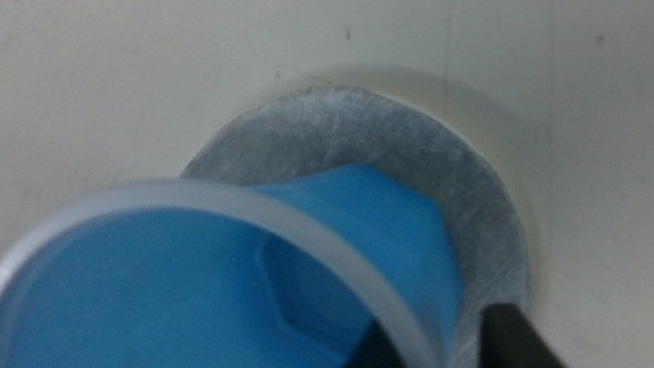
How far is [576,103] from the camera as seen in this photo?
6.27 inches

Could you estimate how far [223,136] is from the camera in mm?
175

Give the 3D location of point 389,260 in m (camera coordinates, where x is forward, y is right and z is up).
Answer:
(0.159, 0.014, -0.017)

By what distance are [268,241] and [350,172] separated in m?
0.03

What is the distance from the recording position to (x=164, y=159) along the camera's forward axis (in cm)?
18.0

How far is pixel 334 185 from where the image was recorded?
167 millimetres

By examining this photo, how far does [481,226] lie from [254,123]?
0.06m

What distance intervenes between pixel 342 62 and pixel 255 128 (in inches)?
0.99

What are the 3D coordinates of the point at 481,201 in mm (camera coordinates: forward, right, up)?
(164, 35, -4)

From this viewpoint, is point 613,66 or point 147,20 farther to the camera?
point 147,20

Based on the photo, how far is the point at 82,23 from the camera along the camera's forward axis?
181mm

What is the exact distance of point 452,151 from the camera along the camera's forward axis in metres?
0.16

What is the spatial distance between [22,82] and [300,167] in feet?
0.23

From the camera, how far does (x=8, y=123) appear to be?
0.616ft

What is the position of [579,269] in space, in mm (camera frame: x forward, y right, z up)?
(163, 57, -19)

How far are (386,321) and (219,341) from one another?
6.5cm

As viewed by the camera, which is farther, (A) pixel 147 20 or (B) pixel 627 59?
(A) pixel 147 20

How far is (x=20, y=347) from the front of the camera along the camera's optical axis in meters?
0.15

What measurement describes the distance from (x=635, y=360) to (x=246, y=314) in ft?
0.29

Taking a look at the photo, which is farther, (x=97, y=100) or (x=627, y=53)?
(x=97, y=100)

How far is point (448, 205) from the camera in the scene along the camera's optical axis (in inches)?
6.52
